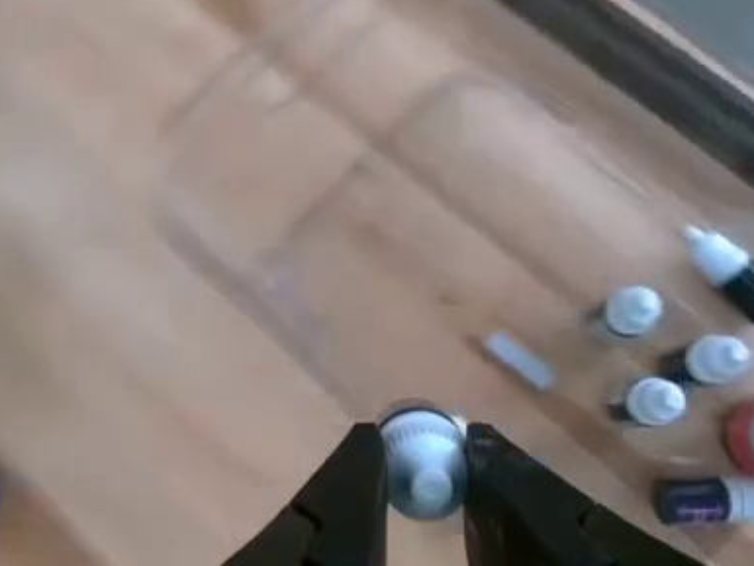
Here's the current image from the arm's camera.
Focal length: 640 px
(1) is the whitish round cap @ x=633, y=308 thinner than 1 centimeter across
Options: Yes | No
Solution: No
